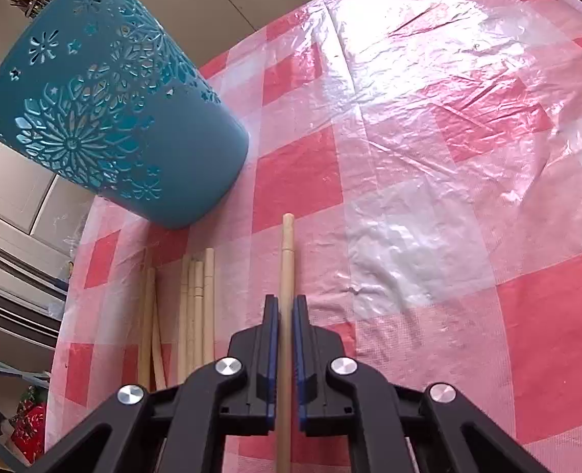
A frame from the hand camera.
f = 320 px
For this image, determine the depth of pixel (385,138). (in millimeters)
The depth is 148 mm.
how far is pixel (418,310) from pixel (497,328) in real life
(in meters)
Roughly 0.030 m.
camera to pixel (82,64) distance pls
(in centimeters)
Pixel (82,64) sits about 10.5 cm away.
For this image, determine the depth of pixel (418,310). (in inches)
The camera is 4.1 in from pixel (418,310).
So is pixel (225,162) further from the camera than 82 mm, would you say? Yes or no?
Yes
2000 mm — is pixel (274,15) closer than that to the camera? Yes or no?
Yes
